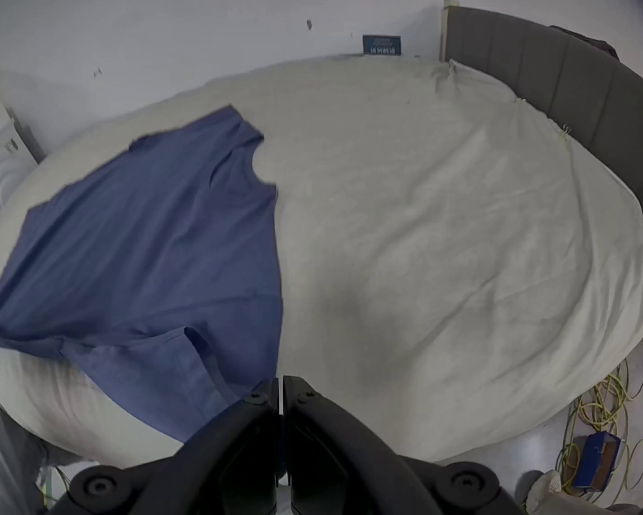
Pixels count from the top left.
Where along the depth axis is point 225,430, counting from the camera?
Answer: 6.1 centimetres
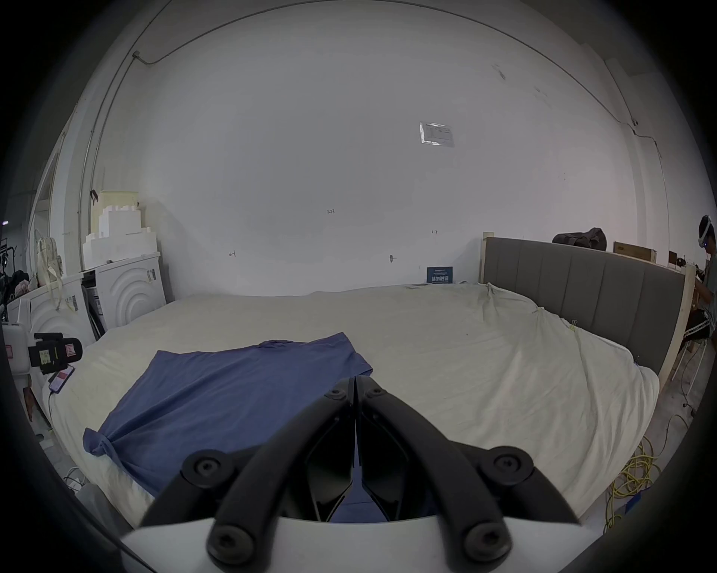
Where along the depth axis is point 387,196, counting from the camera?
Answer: 112.7 centimetres
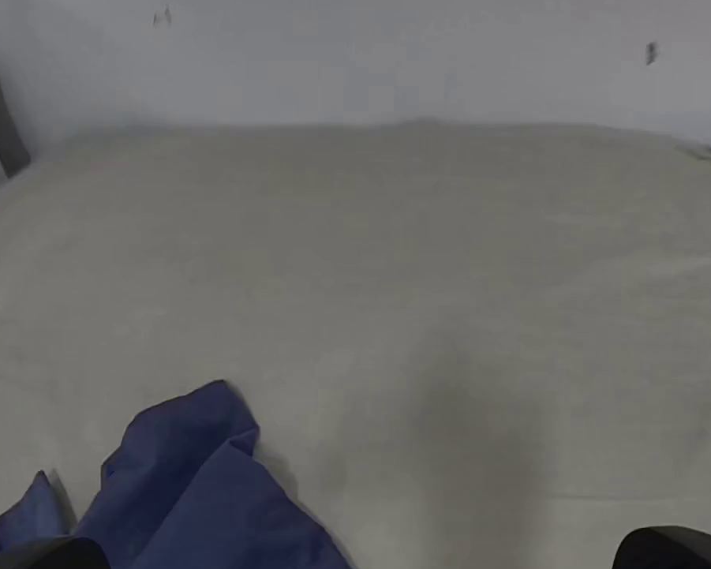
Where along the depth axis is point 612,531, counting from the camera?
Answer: 25.1 centimetres
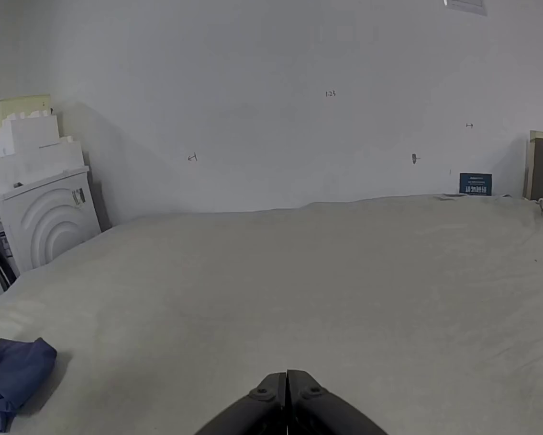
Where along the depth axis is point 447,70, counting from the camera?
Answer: 88.9 centimetres
